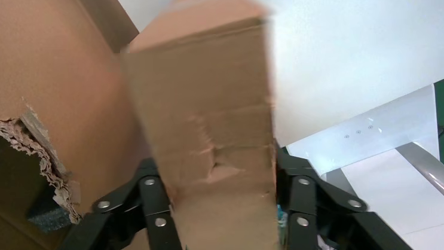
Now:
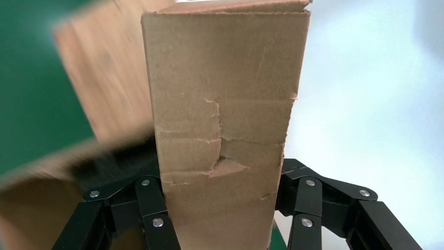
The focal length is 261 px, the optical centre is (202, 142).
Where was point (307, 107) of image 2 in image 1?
out of view
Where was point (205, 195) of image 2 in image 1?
moved
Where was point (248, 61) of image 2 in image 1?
moved
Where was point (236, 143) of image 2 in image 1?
moved
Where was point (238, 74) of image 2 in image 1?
moved
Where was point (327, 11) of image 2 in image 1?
out of view
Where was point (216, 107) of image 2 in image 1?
moved
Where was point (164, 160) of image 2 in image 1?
moved
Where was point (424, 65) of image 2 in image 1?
out of view
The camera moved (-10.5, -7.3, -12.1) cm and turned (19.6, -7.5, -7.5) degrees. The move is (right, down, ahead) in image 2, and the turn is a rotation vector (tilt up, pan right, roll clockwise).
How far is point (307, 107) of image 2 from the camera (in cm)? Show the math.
Same point in image 1: out of view, so can't triangulate
Depth by eye ≈ 43.1 cm
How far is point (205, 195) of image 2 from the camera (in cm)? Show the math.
Same point in image 1: it moved, so can't triangulate
Depth by eye ≈ 12.3 cm
